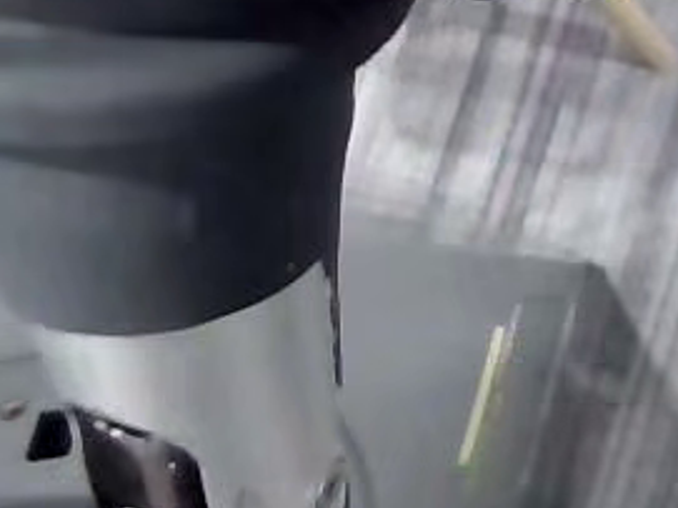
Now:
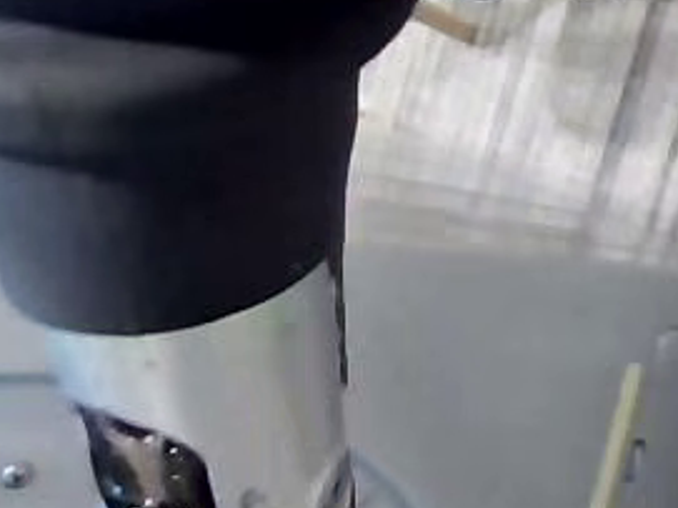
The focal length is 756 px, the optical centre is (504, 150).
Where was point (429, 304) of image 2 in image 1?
[375, 283]
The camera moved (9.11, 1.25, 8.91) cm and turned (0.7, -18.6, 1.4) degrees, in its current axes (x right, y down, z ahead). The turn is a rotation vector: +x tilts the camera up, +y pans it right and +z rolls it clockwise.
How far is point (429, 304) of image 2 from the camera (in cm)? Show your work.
Same point in image 1: (375, 283)
Lens distortion: small
Corrected for the turn = (375, 283) rotated by (-0.7, 18.6, -1.4) degrees = (626, 293)
Shift in x = 626 − 429 = 197 px
Pixels from centre = 626 − 504 = 122 px
Depth = (focal length × move right − pixels from centre × move ahead) / shift = (756 × 9.11 − 122 × 8.91) / 197 = (6887.16 − 1087.02) / 197 = 5800.14 / 197 = 29.4 cm
